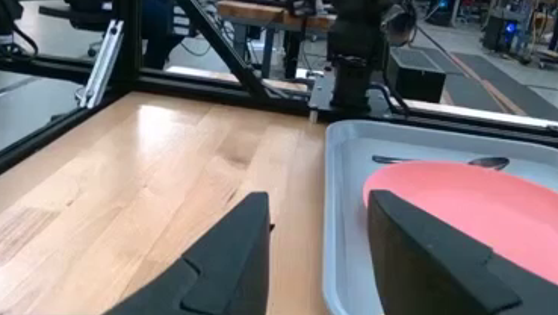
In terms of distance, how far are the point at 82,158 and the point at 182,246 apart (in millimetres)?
194

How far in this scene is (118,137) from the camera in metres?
0.593

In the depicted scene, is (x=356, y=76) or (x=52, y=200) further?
(x=356, y=76)

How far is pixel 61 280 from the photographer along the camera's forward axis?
35.6 centimetres

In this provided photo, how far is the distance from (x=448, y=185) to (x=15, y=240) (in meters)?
0.439

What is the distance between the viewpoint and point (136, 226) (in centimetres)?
42.9

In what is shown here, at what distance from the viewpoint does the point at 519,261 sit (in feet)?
1.435

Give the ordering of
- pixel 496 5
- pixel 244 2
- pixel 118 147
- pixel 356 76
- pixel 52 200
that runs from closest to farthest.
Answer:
pixel 52 200 → pixel 118 147 → pixel 356 76 → pixel 244 2 → pixel 496 5

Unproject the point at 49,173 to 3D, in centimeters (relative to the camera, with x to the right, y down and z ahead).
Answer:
(-23.2, 1.6, 49.7)

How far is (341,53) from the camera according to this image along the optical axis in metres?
0.730

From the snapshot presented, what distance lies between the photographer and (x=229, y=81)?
0.788m

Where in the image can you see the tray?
(342, 241)

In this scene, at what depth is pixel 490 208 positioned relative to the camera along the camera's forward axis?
0.528 meters

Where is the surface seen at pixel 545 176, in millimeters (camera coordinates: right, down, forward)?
(346, 24, 637)

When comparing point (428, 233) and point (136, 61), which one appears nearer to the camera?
point (428, 233)

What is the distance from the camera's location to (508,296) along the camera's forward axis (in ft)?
0.210

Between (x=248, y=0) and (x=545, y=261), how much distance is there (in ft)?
4.673

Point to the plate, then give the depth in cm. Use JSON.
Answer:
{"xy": [501, 224], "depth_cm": 49.5}

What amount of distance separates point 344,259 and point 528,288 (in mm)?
354
